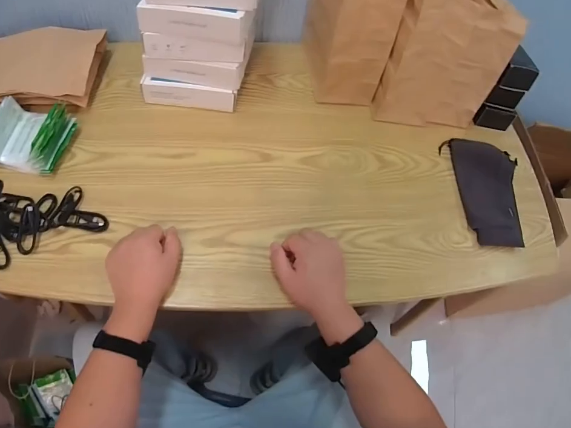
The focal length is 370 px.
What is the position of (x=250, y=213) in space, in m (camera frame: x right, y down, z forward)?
(-0.055, -0.001, 0.583)

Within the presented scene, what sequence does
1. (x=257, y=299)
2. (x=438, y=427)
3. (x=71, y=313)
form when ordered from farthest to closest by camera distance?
1. (x=71, y=313)
2. (x=257, y=299)
3. (x=438, y=427)

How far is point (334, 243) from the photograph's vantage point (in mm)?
536

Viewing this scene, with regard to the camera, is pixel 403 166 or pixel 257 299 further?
pixel 403 166

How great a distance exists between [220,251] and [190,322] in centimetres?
70.7

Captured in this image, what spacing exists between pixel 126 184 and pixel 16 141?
244 millimetres

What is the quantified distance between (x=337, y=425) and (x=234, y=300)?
0.288 meters

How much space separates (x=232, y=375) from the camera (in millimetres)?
1129

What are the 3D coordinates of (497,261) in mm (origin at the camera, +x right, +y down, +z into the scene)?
(410, 96, 623)

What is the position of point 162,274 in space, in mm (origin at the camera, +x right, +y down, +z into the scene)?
(-160, 82, 467)

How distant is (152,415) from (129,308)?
247 millimetres

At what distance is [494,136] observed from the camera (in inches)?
31.09

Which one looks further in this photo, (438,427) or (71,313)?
(71,313)

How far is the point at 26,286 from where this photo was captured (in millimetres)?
450

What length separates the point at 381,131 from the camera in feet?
2.349

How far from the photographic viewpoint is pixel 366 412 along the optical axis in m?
0.432

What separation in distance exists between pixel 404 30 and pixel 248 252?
17.85 inches

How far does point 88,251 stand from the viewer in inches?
19.73

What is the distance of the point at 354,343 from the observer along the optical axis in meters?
0.458

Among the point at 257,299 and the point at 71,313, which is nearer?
the point at 257,299

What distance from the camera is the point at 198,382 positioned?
1.030m

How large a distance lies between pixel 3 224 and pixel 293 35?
74.7cm

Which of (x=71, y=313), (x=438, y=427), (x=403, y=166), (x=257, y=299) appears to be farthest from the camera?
(x=71, y=313)
